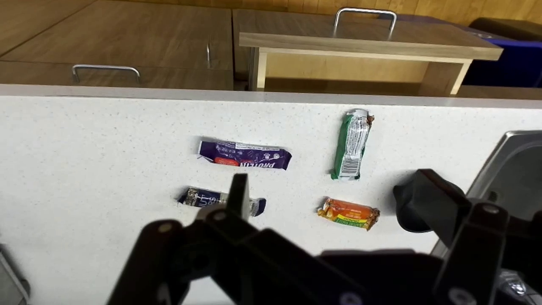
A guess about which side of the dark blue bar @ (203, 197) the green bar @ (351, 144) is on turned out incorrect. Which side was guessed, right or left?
Left.

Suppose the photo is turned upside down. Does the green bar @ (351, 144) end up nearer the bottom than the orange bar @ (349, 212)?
Yes.

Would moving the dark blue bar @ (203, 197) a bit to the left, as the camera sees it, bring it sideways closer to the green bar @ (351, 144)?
No.

